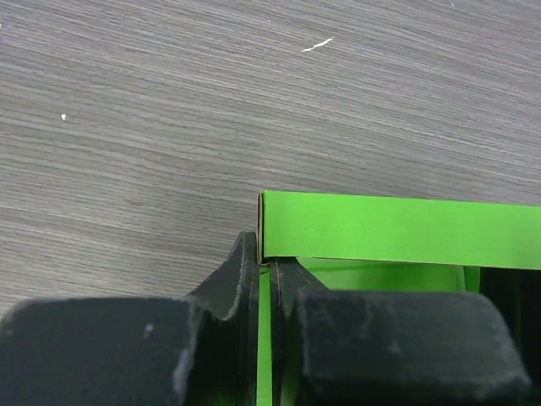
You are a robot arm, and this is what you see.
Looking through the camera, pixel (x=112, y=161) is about 18.1 centimetres away.
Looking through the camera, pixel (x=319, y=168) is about 20.1 centimetres away.
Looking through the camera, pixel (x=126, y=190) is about 18.0 centimetres away.
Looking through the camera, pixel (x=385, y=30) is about 22.5 centimetres away.
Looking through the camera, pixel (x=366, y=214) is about 11.1 centimetres away.
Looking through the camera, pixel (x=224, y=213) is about 18.7 centimetres away.
